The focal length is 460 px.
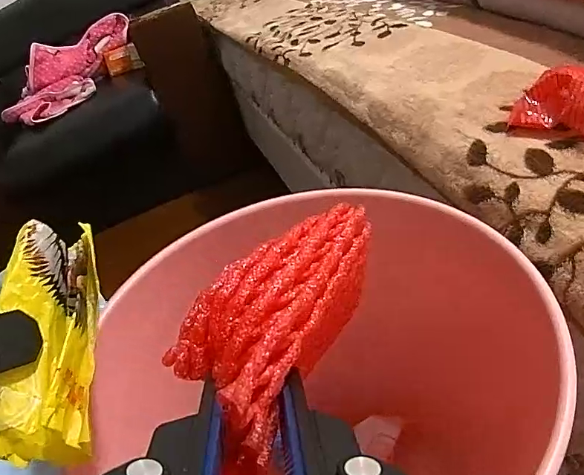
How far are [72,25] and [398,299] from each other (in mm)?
1612

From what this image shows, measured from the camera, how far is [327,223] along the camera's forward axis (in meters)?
0.141

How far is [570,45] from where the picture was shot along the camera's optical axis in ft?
1.261

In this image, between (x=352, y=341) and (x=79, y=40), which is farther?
(x=79, y=40)

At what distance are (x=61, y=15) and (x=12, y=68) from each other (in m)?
0.265

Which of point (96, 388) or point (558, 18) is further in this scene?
point (558, 18)

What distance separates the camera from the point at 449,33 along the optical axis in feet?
1.575

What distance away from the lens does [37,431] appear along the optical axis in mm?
111

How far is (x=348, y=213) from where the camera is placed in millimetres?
144

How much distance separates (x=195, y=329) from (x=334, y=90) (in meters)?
0.427

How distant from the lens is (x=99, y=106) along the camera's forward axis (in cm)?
116.8

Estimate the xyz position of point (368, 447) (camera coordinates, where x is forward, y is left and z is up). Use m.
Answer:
(0.320, -0.061, -0.159)

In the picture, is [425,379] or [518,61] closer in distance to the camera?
[425,379]

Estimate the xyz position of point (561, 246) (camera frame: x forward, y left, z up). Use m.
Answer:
(0.232, -0.157, -0.003)

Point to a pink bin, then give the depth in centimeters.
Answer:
(518, 315), 18.5 centimeters

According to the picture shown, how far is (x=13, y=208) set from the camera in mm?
1173

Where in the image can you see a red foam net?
(281, 300)

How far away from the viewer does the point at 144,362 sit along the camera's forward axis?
9.27 inches

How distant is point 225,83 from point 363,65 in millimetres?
800
